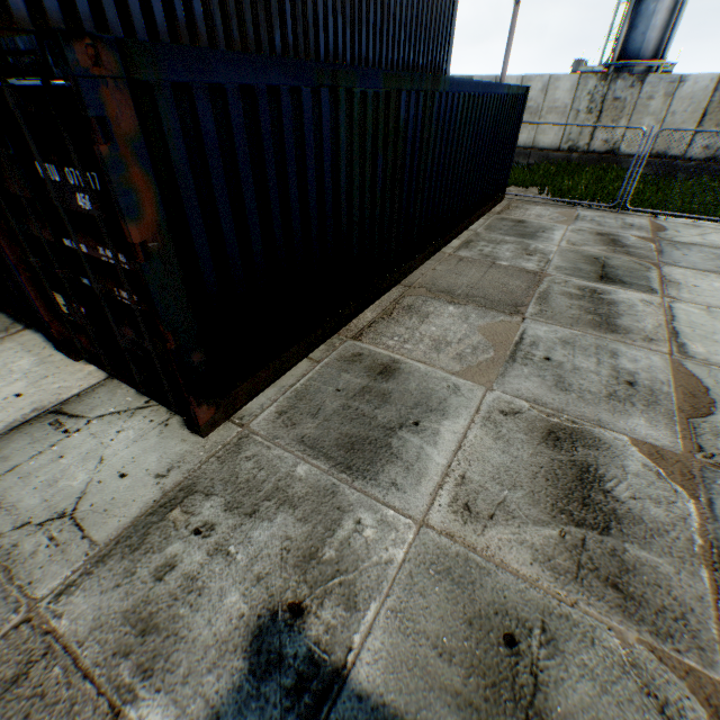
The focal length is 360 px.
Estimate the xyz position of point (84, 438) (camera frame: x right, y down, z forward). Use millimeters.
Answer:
(-2719, 773, 3559)

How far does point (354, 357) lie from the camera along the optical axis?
4.72m

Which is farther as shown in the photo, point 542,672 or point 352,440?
point 352,440

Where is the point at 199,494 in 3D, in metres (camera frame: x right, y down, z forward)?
(-1.37, 1.15, 3.08)

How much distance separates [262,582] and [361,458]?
129cm

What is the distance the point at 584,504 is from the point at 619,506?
0.29m

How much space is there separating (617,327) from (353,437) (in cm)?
451

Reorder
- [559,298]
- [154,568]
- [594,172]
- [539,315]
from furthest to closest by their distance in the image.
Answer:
[594,172]
[559,298]
[539,315]
[154,568]

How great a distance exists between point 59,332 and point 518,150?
21032 mm

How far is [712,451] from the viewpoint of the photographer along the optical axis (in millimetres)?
3539

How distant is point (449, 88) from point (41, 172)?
584 cm

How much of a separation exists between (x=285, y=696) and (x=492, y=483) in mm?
2145

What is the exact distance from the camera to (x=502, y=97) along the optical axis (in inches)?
334

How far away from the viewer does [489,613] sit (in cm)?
240

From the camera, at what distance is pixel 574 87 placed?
1619cm

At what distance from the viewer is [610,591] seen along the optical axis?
99.3 inches

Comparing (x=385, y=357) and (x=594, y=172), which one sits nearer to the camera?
(x=385, y=357)

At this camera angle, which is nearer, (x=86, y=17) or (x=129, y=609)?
(x=129, y=609)

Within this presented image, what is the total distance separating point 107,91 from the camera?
204 cm

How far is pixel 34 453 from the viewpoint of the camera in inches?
134

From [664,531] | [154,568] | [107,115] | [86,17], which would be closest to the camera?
[107,115]

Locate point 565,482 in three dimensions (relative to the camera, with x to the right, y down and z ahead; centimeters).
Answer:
(184, 110, 323)

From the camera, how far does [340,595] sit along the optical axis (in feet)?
8.12
